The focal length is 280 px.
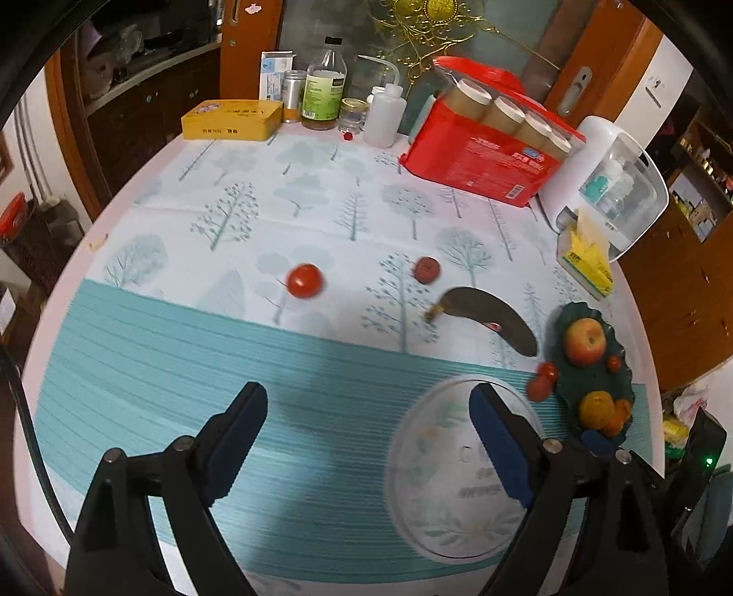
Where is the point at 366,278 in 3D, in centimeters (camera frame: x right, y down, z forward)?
(0.2, -3.5, 30.9)

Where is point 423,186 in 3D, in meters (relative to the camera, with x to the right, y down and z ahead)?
(0.099, -0.207, 0.431)

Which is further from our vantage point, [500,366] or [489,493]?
[500,366]

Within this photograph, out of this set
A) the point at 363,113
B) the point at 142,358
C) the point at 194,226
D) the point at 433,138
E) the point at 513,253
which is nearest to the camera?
the point at 142,358

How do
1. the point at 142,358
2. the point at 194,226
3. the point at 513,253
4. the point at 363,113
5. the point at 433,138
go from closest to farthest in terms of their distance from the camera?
1. the point at 142,358
2. the point at 194,226
3. the point at 433,138
4. the point at 513,253
5. the point at 363,113

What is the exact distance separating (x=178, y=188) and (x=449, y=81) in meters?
0.413

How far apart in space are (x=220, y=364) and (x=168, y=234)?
18.8cm

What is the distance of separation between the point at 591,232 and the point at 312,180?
511 mm

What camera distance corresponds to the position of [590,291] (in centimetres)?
42.2

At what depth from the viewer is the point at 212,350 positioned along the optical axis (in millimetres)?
230

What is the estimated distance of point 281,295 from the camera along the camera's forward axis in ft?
0.901

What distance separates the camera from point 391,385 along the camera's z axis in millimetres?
256

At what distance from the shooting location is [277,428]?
213 mm

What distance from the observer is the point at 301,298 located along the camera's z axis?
0.886ft

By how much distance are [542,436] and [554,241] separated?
40.3 centimetres

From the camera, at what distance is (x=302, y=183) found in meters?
0.367

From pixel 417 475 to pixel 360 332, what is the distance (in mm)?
147

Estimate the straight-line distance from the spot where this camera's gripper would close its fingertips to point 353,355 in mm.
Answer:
132

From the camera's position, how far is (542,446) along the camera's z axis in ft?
0.220

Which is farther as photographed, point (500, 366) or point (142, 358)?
point (500, 366)

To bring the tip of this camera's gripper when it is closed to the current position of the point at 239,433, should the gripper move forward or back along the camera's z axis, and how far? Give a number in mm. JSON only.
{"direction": "back", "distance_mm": 48}

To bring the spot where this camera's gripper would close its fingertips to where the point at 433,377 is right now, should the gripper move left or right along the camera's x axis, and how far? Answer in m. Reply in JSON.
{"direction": "right", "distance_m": 0.068}

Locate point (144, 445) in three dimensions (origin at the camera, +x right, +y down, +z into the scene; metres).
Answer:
(-0.193, 0.118, 0.169)

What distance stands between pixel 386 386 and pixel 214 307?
184 millimetres

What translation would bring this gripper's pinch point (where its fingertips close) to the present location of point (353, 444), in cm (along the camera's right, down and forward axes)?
(-0.9, 8.0, 9.1)

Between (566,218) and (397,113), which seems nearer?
(397,113)

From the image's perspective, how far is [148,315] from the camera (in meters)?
0.225
